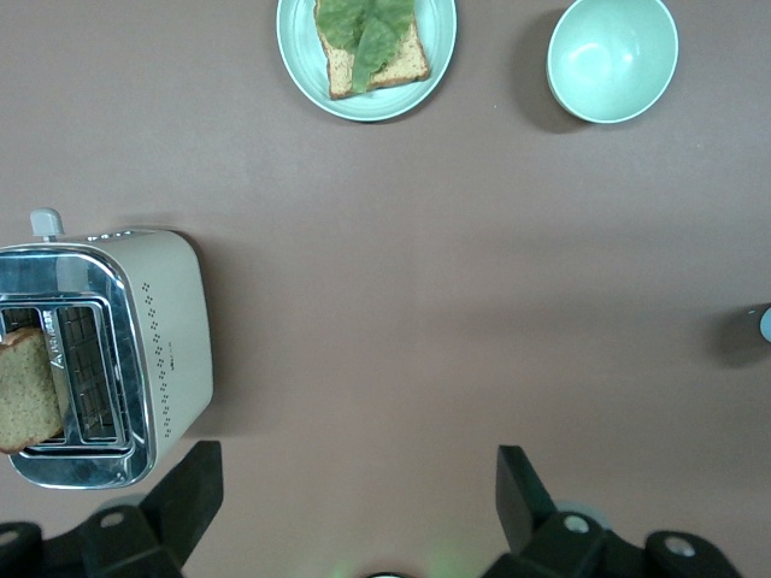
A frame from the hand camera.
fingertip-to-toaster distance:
0.399 m
